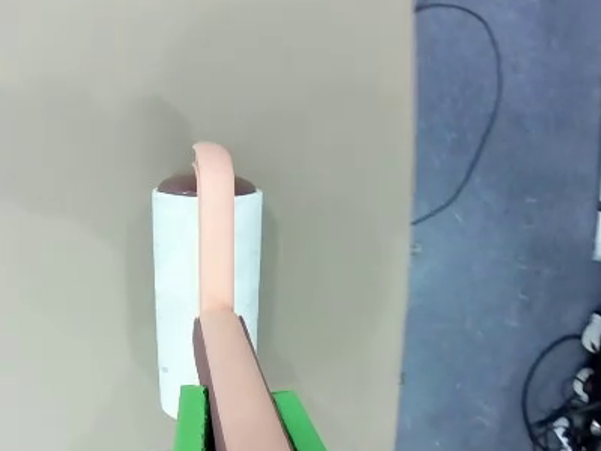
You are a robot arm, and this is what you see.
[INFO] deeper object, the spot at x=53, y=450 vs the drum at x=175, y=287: the spot at x=53, y=450
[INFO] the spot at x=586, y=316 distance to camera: 141.3 centimetres
